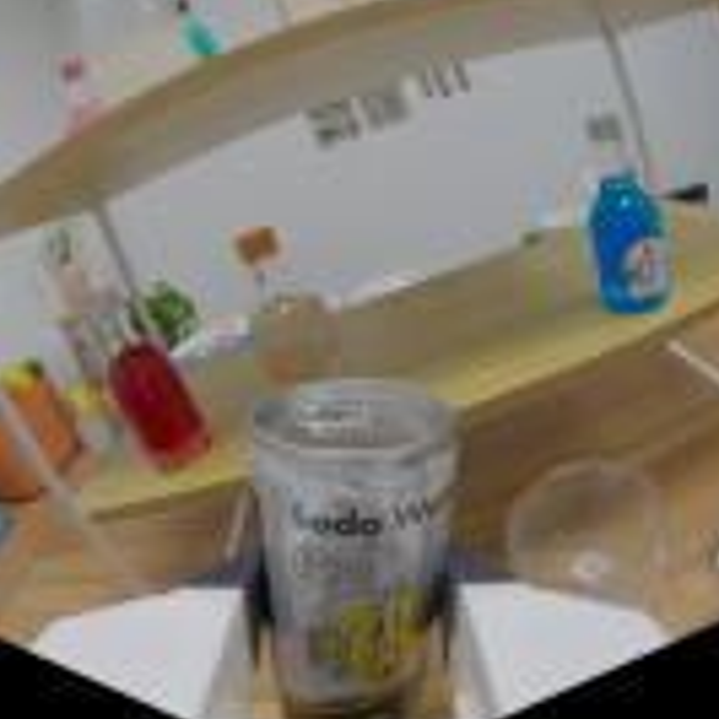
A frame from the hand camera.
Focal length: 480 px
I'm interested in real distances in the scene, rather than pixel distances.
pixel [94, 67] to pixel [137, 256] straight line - 2011 mm
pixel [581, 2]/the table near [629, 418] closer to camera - Pixel [581, 2]
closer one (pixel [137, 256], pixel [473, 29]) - Pixel [473, 29]
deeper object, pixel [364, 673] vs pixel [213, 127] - Pixel [213, 127]
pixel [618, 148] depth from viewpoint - 185 mm
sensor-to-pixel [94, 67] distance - 154 mm
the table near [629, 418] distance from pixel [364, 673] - 354 mm
